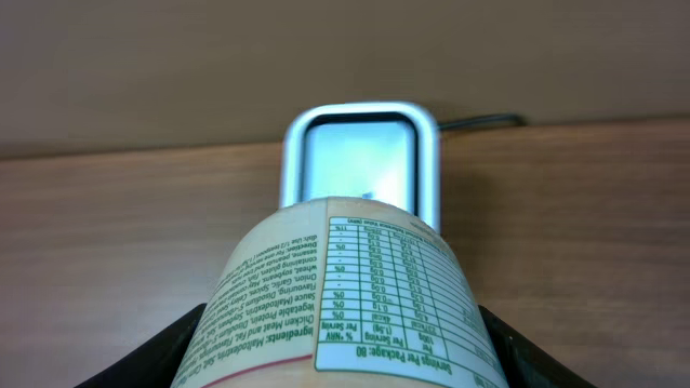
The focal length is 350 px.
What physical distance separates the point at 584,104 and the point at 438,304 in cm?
28.1

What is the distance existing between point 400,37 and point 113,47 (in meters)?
0.205

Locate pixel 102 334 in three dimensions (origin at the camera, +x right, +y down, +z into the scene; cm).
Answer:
(-18.6, 10.8, 26.5)

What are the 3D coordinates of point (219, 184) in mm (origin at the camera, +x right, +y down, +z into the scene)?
(-114, -9, 317)

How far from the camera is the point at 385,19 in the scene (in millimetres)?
220

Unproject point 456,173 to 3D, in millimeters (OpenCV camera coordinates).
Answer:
(90, -16, 282)

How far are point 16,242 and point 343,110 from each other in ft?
1.109

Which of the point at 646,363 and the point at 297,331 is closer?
the point at 297,331

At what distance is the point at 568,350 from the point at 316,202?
8.25 inches

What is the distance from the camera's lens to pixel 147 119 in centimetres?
31.8

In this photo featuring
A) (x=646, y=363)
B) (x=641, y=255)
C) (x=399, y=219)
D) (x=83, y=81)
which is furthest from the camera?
(x=83, y=81)

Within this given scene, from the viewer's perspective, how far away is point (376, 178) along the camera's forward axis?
0.201 metres

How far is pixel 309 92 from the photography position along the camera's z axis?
279 millimetres

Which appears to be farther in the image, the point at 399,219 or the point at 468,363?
the point at 399,219

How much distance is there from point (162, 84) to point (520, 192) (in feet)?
0.965

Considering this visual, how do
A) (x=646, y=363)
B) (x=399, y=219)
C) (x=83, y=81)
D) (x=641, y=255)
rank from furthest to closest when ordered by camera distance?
1. (x=83, y=81)
2. (x=641, y=255)
3. (x=646, y=363)
4. (x=399, y=219)

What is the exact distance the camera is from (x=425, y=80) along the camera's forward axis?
262 mm

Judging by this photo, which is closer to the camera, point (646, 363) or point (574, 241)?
point (646, 363)

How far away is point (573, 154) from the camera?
274 mm

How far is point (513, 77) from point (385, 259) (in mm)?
236

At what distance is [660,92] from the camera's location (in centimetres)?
25.6

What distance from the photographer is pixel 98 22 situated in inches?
9.14

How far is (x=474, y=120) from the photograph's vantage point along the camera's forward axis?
295mm
